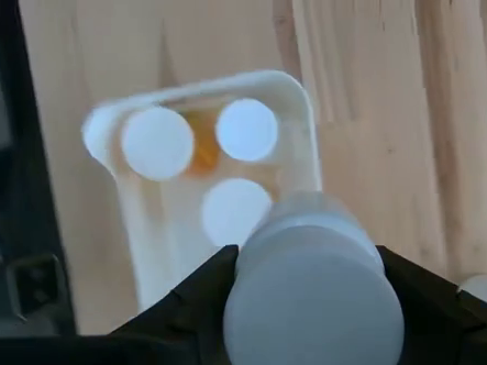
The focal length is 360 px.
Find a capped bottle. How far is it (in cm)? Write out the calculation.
Location: (156, 143)
Edges: (169, 109), (169, 178)
Size in pixels = 178 - 109 = 69 px
True size ~ 4.2 cm
Depth = focal length * true size / size in pixels = 360 * 4.2 / 69 = 21.9 cm
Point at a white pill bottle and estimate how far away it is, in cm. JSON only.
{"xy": [310, 288], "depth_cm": 6.9}
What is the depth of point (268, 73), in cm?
26.8
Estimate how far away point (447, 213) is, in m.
0.267
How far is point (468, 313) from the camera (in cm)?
6.5
